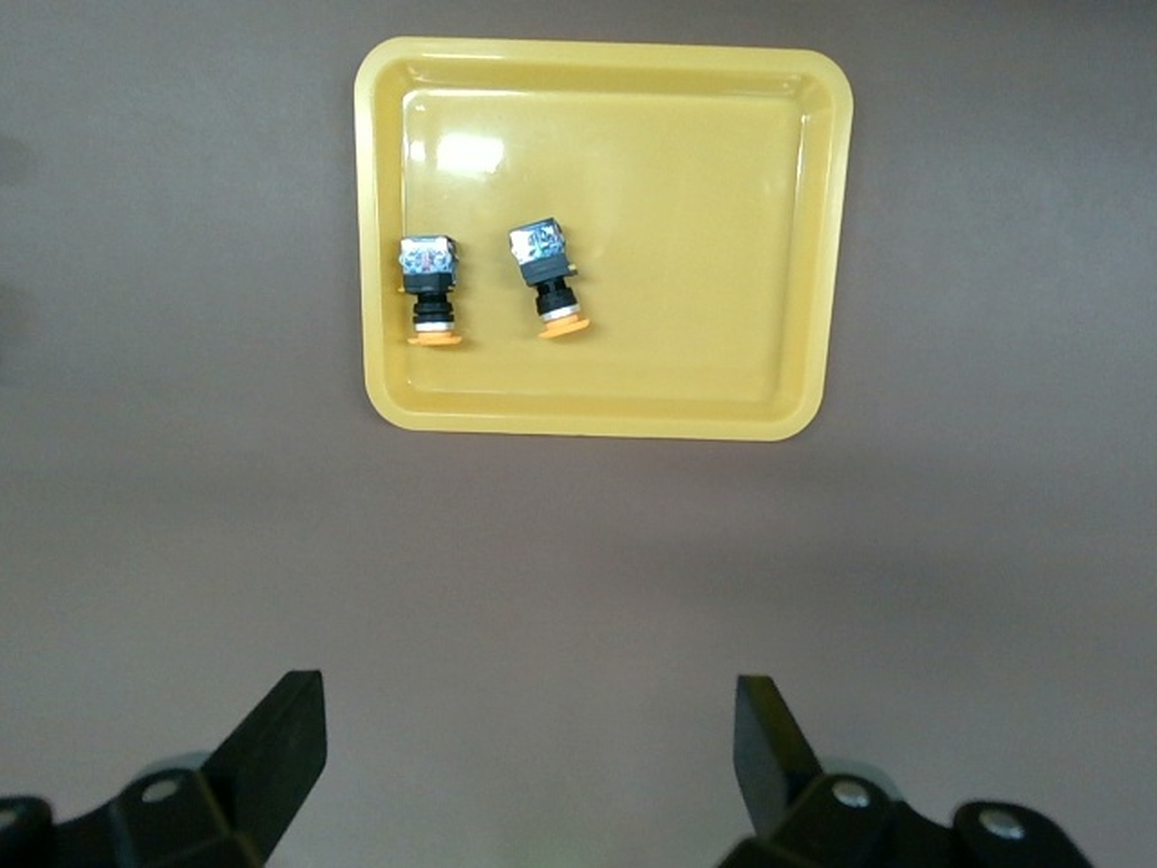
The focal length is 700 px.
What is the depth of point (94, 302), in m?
0.520
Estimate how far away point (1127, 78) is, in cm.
48.2
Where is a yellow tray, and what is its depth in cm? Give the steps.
Location: (689, 167)
Opposite edges: (359, 232), (838, 247)
Size in pixels = √((838 − 359)² + (247 − 232)²) = 479 px
True size ≈ 33.4 cm
Depth = focal length × true size / size in pixels = 700 × 33.4 / 479 = 48.8 cm
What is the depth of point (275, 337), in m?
0.526
